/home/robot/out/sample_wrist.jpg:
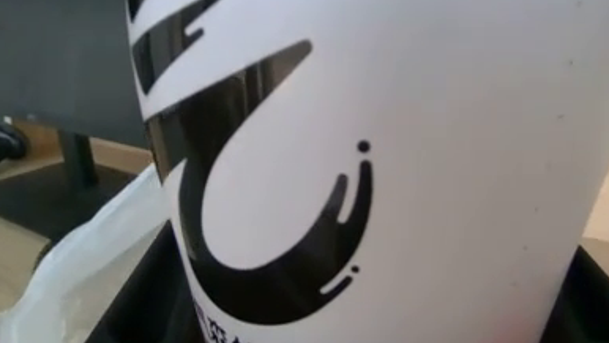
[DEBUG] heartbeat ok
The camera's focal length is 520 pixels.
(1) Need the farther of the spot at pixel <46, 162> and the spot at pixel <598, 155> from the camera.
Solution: spot at pixel <46, 162>
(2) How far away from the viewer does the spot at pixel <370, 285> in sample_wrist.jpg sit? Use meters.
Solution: 0.065
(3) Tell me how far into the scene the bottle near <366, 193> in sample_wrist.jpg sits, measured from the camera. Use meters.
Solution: 0.060
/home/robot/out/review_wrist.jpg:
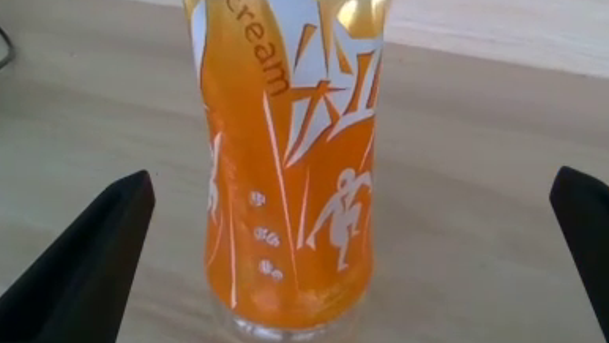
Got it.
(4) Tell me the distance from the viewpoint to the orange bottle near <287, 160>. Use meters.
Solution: 0.155
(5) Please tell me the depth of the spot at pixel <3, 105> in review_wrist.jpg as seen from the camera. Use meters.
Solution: 0.396
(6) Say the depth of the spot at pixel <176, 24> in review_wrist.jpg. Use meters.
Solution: 0.555
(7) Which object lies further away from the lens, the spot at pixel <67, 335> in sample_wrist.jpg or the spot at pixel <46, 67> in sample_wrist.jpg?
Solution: spot at pixel <46, 67> in sample_wrist.jpg
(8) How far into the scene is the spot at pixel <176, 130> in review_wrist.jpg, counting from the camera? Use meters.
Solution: 0.369
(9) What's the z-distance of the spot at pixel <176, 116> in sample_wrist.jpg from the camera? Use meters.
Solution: 0.067
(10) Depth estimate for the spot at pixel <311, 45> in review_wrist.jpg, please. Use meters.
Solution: 0.136
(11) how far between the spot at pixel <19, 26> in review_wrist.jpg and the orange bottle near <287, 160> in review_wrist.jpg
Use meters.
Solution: 0.507
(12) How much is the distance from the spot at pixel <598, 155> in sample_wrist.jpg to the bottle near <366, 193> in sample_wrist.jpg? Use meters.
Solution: 0.031
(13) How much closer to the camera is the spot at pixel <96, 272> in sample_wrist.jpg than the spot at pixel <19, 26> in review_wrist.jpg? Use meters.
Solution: 0.164
